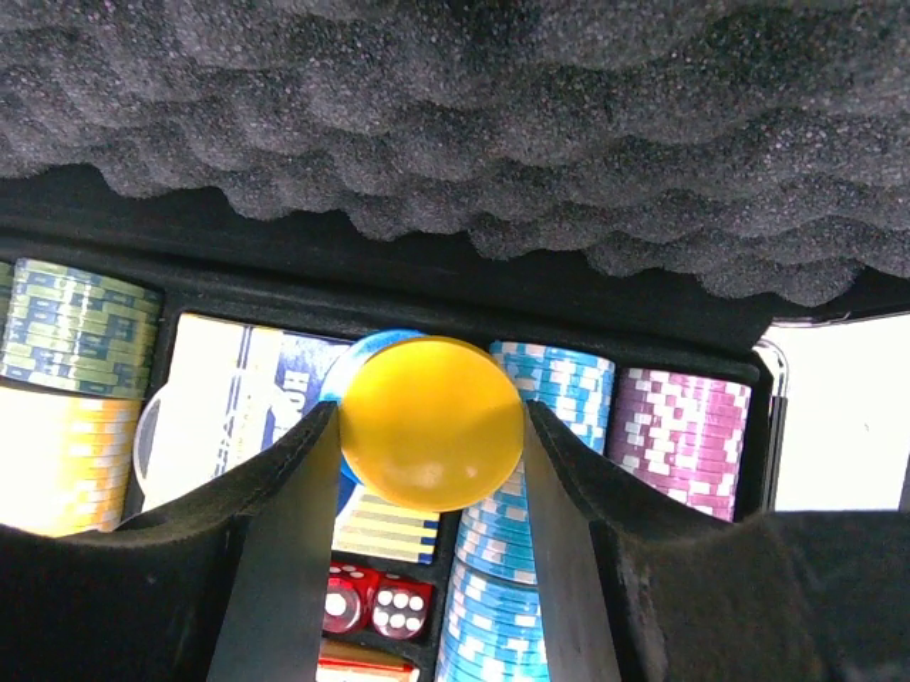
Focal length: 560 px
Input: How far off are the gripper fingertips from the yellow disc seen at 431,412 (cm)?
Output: about 0.9cm
